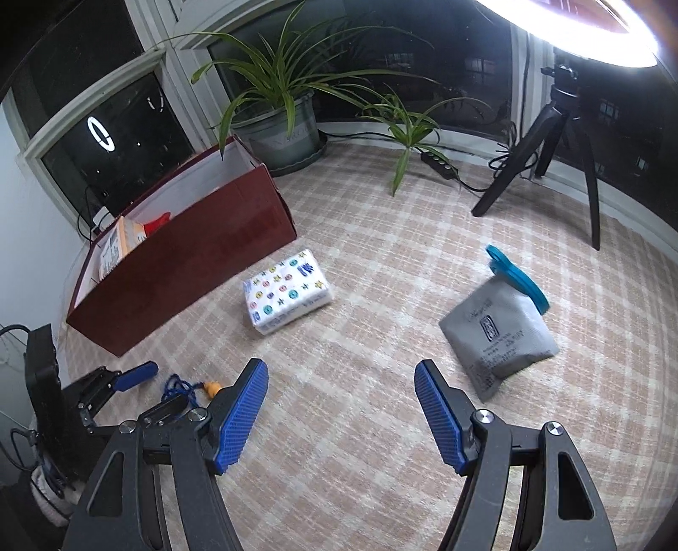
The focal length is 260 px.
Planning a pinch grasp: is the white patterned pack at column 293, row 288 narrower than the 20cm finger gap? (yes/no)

Yes.

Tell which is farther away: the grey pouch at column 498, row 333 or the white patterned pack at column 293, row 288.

The white patterned pack.

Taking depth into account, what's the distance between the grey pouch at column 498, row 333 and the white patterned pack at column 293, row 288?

About 0.16m.

